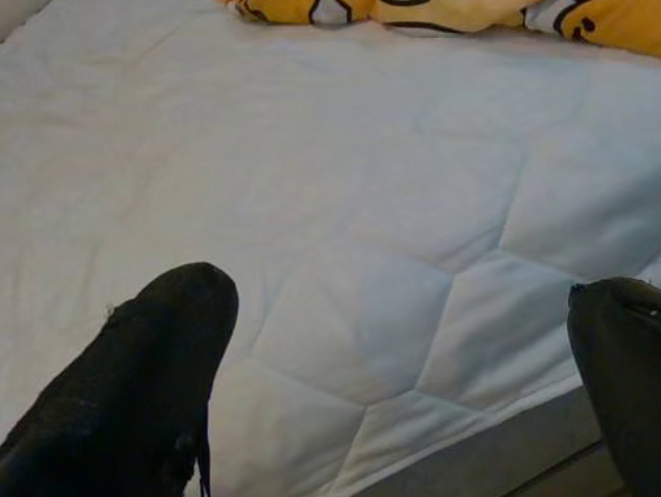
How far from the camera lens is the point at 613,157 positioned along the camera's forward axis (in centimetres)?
35.6

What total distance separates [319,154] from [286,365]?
19.0cm

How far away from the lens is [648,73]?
1.207ft

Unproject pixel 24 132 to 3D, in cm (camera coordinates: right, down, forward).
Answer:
(-45.2, -17.1, 79.8)

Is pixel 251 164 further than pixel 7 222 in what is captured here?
No

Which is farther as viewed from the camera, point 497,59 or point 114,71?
point 114,71

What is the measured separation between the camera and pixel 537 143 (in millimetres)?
381

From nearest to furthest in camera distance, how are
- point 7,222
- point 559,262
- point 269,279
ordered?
point 559,262
point 269,279
point 7,222

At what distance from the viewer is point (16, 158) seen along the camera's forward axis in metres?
0.754

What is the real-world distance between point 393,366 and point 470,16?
302 millimetres

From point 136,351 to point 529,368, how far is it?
14.04 inches

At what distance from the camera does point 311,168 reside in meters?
0.466

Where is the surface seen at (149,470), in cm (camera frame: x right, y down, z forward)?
(-2.3, 2.8, 6.8)

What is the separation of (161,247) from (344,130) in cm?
19.9

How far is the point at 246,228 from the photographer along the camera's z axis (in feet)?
1.509

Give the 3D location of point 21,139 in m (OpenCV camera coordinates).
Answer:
(-0.451, -0.159, 0.789)

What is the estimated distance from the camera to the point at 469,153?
15.77 inches

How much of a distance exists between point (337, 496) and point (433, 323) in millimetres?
156

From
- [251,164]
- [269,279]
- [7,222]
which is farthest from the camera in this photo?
[7,222]

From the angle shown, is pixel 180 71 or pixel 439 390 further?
pixel 180 71

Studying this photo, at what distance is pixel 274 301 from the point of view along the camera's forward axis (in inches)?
16.04

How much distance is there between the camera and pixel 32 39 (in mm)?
1032

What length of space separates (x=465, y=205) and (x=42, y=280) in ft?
1.409
